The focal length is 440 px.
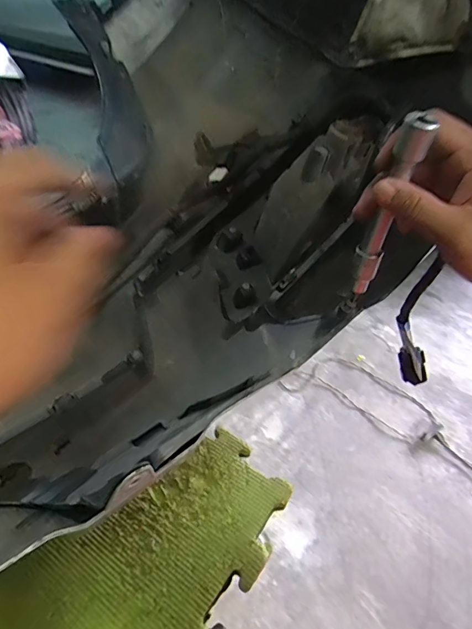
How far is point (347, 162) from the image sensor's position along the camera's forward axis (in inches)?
18.94

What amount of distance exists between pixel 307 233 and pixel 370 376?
1.725 m

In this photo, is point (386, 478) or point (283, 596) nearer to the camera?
point (283, 596)

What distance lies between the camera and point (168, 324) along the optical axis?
0.564 metres

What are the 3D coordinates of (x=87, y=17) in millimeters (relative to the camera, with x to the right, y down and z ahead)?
(-208, -414, 607)

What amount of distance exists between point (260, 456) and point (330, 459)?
0.273 metres

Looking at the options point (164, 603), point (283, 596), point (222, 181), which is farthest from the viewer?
point (283, 596)

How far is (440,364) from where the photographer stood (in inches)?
86.31

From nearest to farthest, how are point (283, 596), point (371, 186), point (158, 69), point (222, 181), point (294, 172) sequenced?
point (371, 186) < point (294, 172) < point (222, 181) < point (158, 69) < point (283, 596)

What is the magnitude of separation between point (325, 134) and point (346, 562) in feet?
4.578

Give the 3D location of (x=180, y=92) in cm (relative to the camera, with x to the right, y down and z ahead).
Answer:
(-8.3, -33.2, 64.9)

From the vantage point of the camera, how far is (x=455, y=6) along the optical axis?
0.487m

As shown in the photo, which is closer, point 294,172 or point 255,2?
point 294,172

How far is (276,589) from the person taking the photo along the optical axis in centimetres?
133.0

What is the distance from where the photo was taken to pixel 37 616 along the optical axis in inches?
14.46

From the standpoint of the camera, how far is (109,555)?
399mm

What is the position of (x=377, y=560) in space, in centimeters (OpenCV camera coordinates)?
(46.7, 80.9, 143.3)

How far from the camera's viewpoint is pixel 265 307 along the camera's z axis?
0.480 meters

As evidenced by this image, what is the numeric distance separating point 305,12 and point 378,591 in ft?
5.046

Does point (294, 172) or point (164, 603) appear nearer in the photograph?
point (164, 603)

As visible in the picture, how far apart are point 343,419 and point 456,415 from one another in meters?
0.535

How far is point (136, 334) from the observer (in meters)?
0.542

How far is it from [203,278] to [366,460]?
1.400 m
